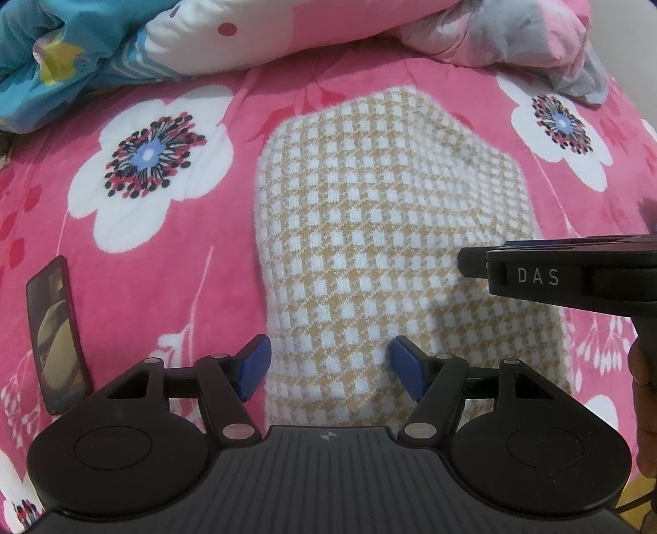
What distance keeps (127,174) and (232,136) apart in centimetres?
13.6

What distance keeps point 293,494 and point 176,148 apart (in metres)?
0.358

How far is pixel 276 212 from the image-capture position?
0.192m

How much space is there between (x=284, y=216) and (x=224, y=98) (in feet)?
0.835

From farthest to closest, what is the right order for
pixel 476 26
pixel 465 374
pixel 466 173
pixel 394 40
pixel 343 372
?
pixel 394 40 > pixel 476 26 > pixel 466 173 > pixel 343 372 > pixel 465 374

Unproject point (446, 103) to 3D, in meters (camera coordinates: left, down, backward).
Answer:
(-0.156, -0.219, -0.342)

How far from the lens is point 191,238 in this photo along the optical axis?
0.872 ft

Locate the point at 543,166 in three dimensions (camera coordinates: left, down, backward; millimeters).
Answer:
(-281, -134, -313)

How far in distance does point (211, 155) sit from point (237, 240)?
0.371 feet

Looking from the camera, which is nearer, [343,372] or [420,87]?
[343,372]

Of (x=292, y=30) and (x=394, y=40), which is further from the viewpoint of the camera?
(x=394, y=40)

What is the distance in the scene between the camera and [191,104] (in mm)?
328

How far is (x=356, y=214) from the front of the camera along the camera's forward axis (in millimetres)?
178

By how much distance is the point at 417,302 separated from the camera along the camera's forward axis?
0.553 feet

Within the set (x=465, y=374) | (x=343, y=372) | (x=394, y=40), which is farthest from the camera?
(x=394, y=40)

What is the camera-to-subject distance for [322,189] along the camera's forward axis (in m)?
0.186

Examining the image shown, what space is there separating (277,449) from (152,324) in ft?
0.750

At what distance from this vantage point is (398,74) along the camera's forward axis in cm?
35.7

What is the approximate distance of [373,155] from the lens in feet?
0.624

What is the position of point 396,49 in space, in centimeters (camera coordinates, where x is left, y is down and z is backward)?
(-10.4, -33.9, -37.8)

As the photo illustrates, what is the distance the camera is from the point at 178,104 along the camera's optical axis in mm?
328

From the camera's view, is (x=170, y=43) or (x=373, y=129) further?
(x=170, y=43)

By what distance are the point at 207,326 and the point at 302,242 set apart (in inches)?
4.79
